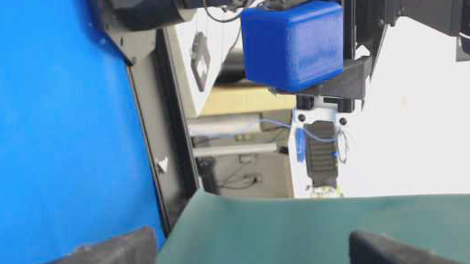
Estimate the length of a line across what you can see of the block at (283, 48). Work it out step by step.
True span: about 5.3 cm
Edges: (243, 51), (342, 44)
Span in pixels = sqrt((342 - 243)^2 + (51 - 44)^2) = 99 px
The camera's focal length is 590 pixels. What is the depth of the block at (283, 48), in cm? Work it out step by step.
Distance = focal length * true span / span in pixels = 590 * 5.3 / 99 = 31.6 cm
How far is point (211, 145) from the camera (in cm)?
333.0
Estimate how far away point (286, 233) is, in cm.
90.6
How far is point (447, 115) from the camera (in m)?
3.025
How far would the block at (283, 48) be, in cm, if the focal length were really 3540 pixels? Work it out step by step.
Distance = focal length * true span / span in pixels = 3540 * 5.3 / 99 = 189.5 cm
